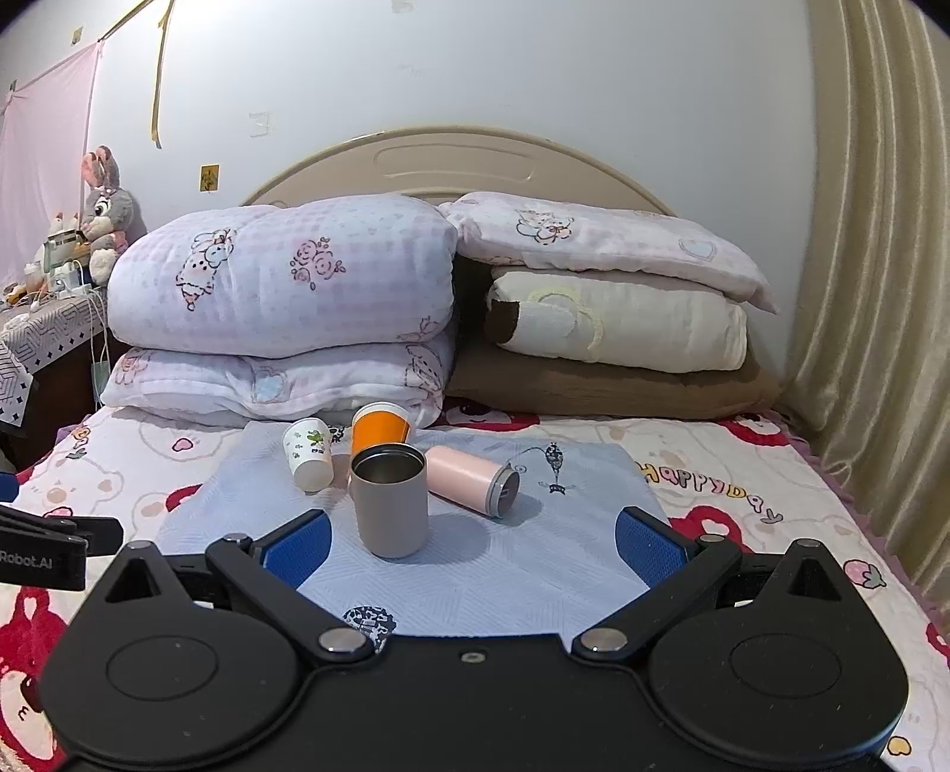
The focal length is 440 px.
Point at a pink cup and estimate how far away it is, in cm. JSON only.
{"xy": [469, 483], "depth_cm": 50.2}
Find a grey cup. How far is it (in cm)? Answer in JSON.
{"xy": [389, 502], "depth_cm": 40.8}
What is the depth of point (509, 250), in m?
0.698
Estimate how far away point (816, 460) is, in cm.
66.3
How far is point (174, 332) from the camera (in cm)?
59.5
